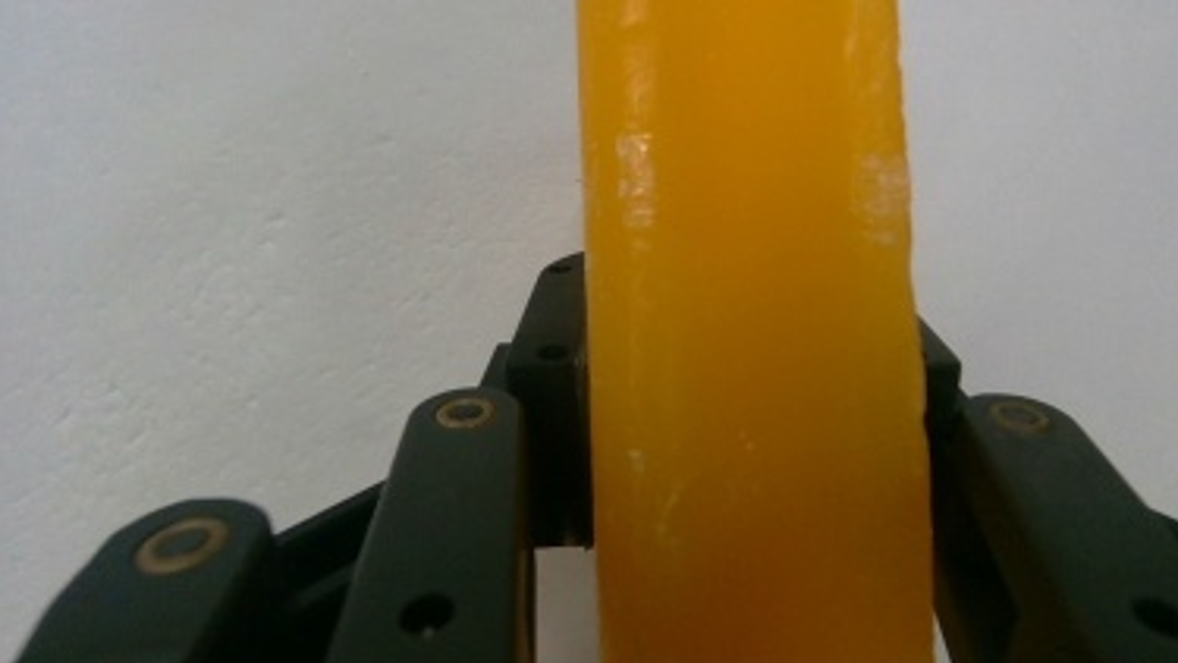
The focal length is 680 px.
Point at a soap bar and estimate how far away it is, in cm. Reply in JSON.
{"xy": [764, 538], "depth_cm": 7.1}
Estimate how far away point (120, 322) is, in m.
0.121
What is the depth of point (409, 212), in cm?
12.5
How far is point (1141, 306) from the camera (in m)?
0.132
